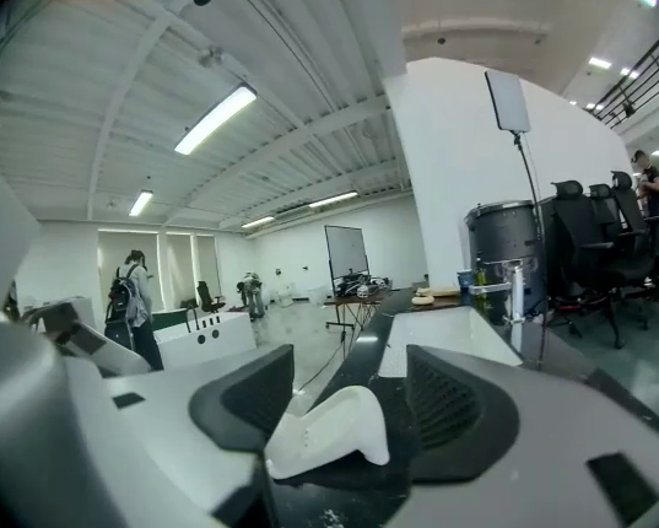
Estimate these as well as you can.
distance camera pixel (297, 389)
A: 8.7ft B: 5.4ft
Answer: B: 5.4ft
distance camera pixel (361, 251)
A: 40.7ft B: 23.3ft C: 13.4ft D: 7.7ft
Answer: C: 13.4ft
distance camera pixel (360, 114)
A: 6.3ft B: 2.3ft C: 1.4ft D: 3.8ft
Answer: A: 6.3ft
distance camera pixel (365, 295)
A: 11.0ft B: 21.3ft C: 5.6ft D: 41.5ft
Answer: C: 5.6ft
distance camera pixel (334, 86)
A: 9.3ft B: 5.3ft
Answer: B: 5.3ft
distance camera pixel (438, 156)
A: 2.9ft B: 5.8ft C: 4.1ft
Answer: C: 4.1ft
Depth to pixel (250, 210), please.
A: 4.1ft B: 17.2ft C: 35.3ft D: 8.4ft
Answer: B: 17.2ft
